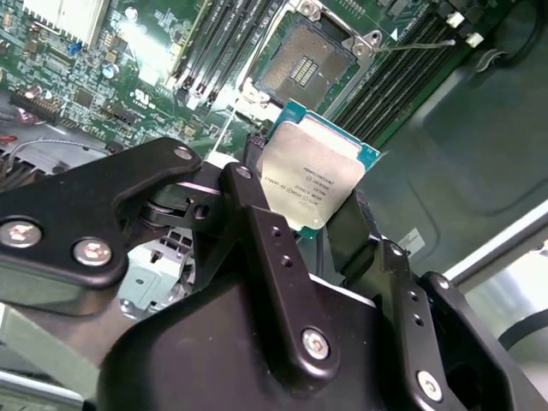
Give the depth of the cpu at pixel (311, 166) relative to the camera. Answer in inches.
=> Approx. 5.6 in.
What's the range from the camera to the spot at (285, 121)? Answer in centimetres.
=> Approx. 14.0 cm.
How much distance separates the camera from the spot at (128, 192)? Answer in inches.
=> Approx. 3.2 in.
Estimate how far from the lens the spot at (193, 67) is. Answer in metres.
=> Approx. 0.249 m.
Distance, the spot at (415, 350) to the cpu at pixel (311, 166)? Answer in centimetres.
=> Approx. 8.4 cm.
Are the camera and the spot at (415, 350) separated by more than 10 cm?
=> No.
